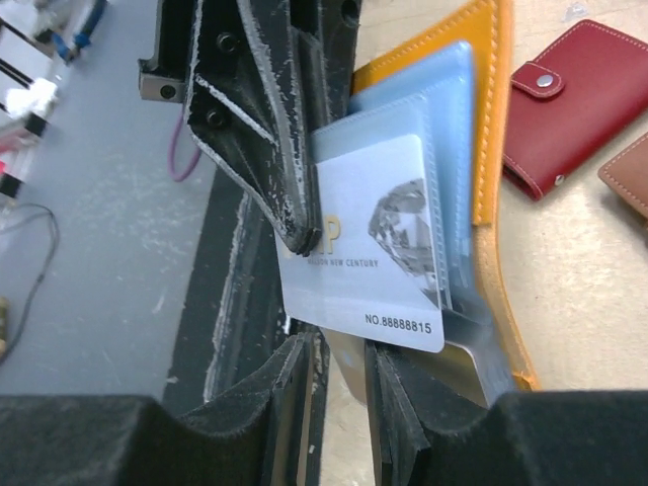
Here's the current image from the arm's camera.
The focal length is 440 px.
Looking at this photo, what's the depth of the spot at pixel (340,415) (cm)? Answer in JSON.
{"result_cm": 28.2}
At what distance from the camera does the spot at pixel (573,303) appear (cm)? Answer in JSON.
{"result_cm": 23.6}
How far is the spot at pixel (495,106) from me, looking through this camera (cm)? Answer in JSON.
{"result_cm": 10.0}
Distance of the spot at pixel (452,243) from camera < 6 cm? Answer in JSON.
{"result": false}
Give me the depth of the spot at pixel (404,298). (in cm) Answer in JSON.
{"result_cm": 11.4}
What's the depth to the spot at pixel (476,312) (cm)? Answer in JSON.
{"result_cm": 10.8}
